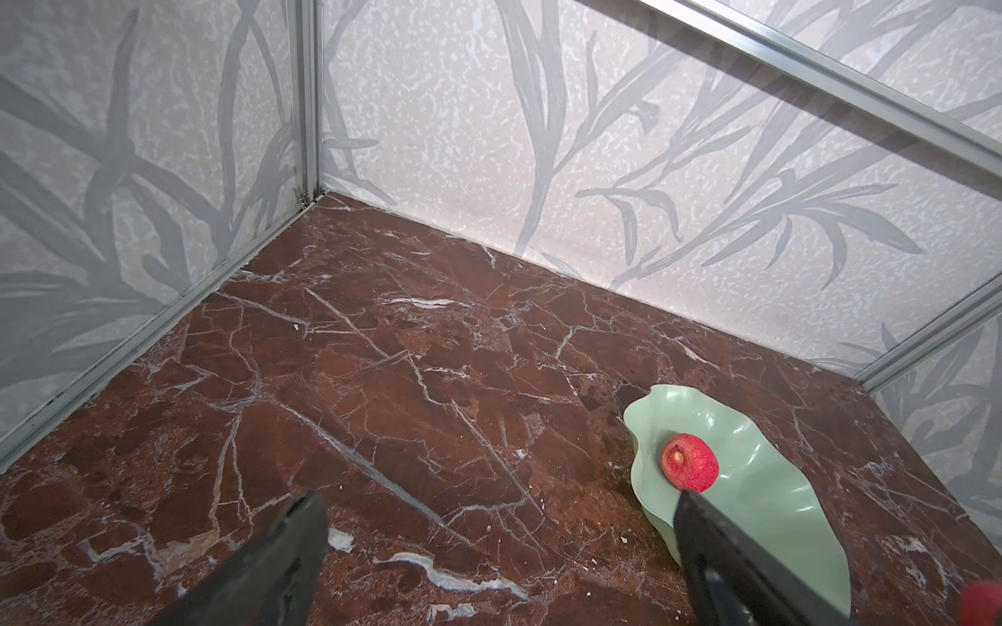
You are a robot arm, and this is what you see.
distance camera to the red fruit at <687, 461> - 37.6 cm
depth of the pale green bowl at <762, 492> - 39.6 cm
